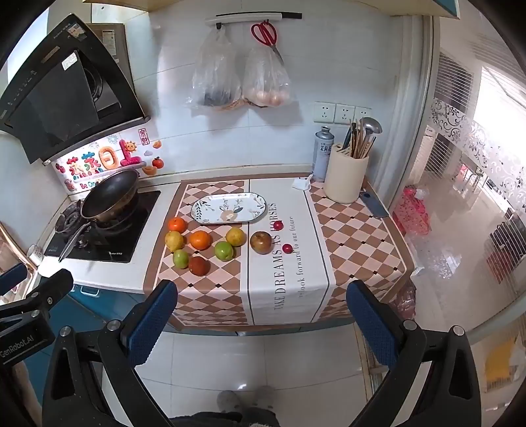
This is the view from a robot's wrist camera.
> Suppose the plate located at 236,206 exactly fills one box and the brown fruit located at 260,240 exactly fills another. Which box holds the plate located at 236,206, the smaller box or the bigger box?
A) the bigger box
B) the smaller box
A) the bigger box
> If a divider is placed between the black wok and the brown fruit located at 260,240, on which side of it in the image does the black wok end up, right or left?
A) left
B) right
A) left
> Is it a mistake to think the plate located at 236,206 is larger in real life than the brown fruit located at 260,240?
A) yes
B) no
B) no
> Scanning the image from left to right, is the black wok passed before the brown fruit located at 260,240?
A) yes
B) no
A) yes
